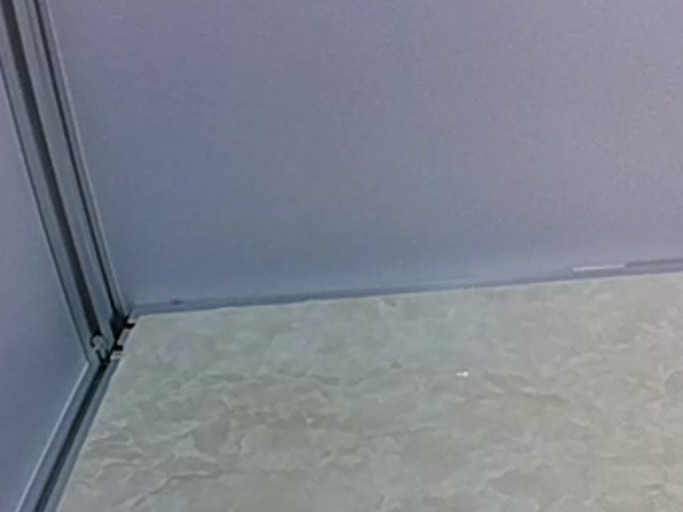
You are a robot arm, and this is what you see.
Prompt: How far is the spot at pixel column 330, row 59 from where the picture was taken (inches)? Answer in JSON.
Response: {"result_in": 17.2}

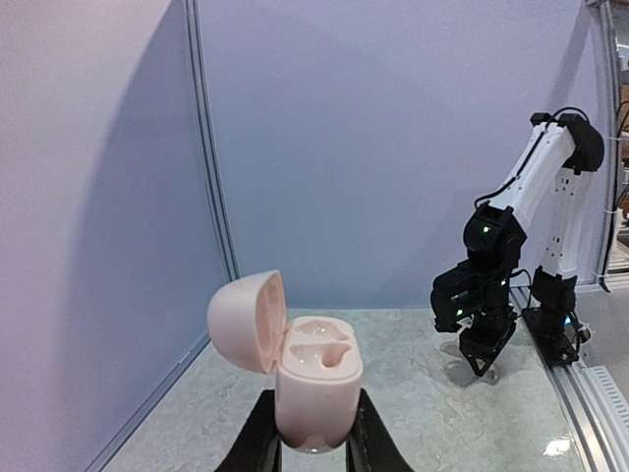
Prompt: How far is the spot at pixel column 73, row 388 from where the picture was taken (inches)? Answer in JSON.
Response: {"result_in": 15.6}

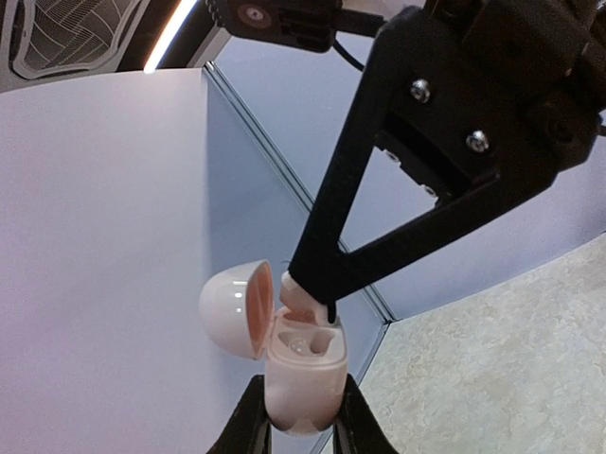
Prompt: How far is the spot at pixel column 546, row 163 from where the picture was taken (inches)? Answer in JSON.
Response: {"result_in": 2.7}

